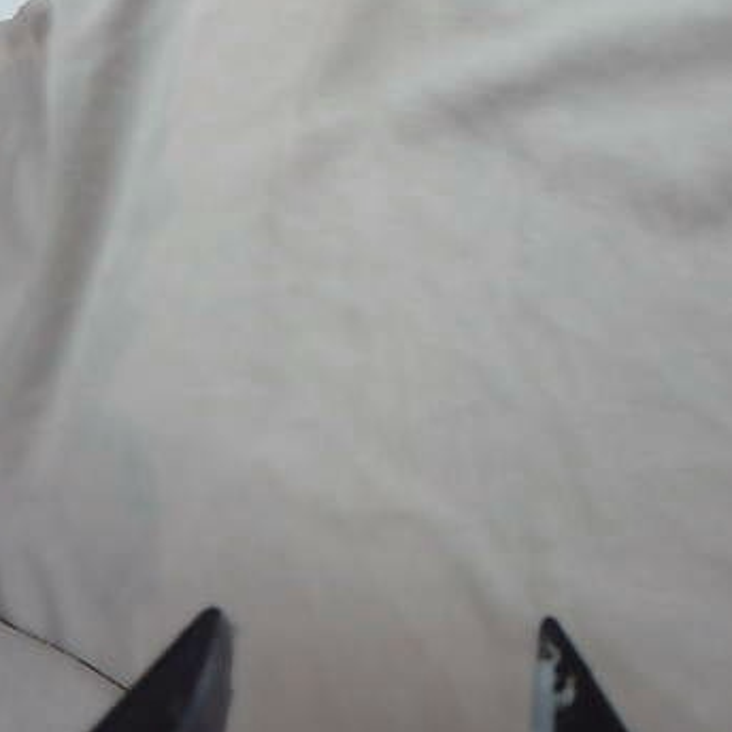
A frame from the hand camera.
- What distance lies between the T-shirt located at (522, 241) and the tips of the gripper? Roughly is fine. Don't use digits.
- Six inches
